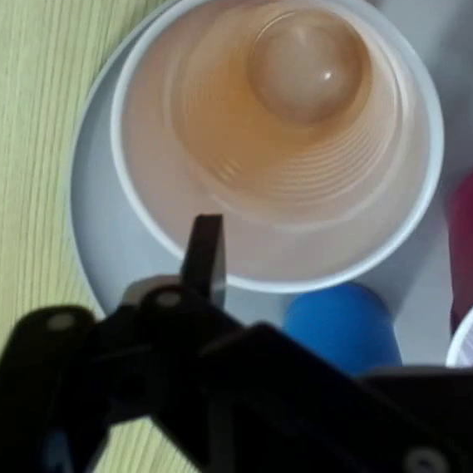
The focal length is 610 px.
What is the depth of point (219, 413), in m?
0.10
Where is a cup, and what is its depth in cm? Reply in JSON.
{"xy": [278, 110], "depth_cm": 28.2}
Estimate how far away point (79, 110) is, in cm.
30.7
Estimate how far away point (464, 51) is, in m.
0.27
